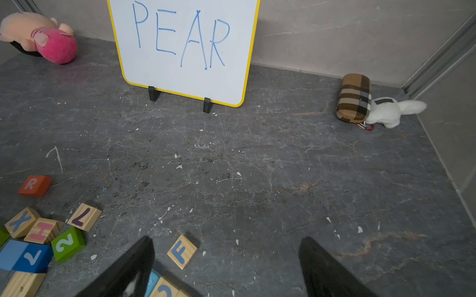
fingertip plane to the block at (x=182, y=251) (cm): 8.4
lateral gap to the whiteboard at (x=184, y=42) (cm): 9.4 to the left
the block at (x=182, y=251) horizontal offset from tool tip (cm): 6.6 to the left
